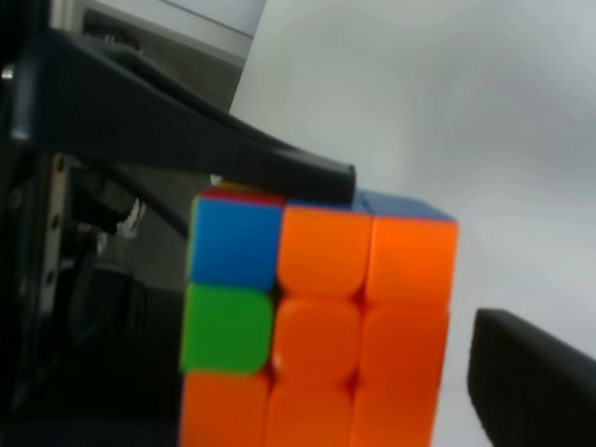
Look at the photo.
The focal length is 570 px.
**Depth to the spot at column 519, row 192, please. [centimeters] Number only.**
35.9

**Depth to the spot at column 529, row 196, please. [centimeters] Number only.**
35.1

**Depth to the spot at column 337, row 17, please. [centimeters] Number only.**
59.0

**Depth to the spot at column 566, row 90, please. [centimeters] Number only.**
34.4

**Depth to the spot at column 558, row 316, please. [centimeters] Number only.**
32.2

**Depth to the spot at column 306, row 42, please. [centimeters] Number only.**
63.9

